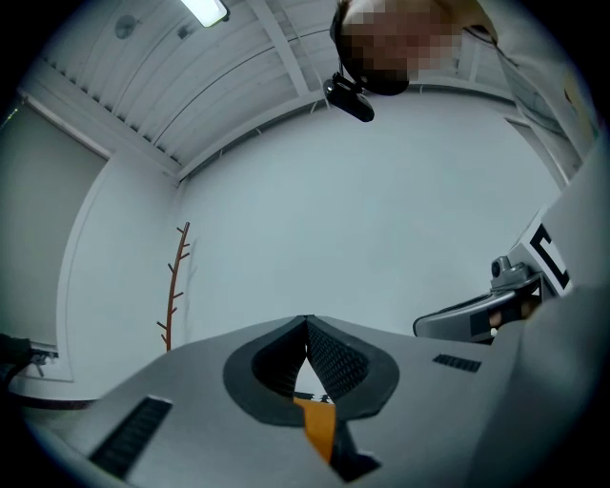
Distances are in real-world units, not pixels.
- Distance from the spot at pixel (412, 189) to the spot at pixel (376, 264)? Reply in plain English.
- Estimated: 47.9 centimeters.
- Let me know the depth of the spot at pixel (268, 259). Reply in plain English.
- The spot at pixel (268, 259) sits about 81.5 centimeters away.
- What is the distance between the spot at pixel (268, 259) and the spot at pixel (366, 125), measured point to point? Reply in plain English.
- Roughly 130.9 centimeters.
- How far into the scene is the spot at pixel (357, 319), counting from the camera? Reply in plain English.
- Depth: 56.3 centimeters.
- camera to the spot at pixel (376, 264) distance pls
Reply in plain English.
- Maybe 61.2 centimeters.
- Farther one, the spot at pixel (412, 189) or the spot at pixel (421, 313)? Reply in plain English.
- It would be the spot at pixel (412, 189).
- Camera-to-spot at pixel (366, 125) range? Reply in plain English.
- Close to 95.2 centimeters.
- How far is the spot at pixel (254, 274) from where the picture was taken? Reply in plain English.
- 81.2 centimeters.
